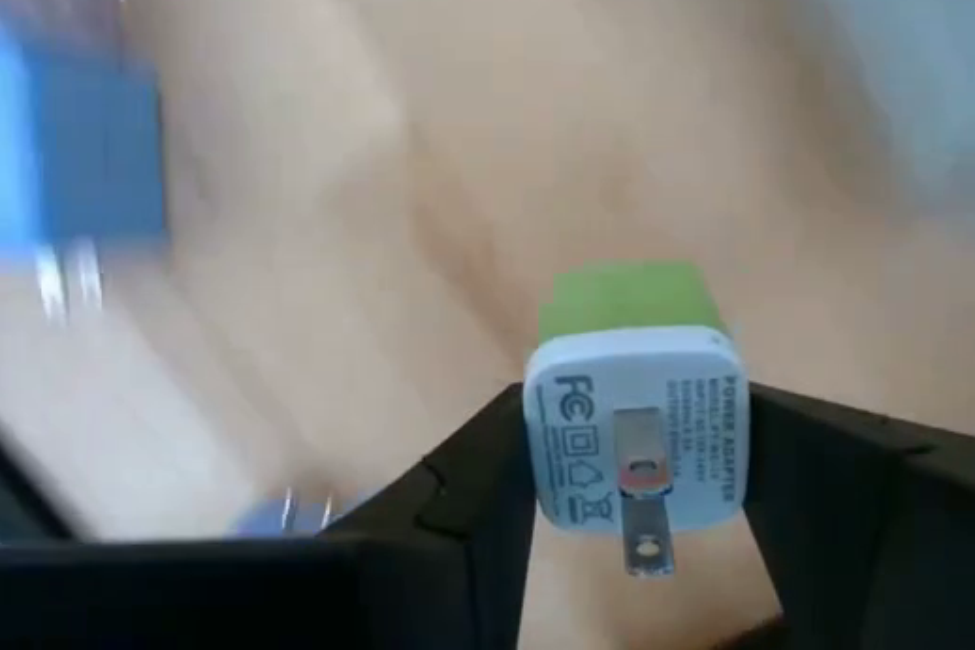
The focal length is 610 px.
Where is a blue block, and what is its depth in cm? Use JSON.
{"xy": [70, 121], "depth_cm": 15.9}
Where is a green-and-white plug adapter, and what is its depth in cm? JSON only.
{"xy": [635, 373], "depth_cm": 8.4}
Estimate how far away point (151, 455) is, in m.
0.216
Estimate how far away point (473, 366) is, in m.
0.205
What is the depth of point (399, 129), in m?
0.191
